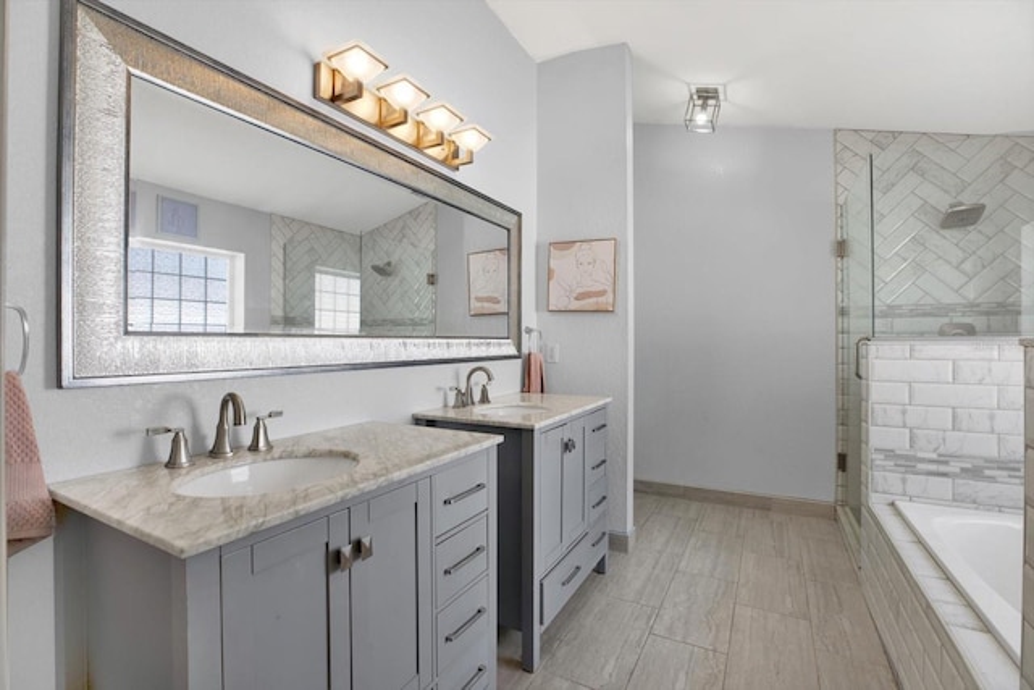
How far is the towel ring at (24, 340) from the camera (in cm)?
97.2
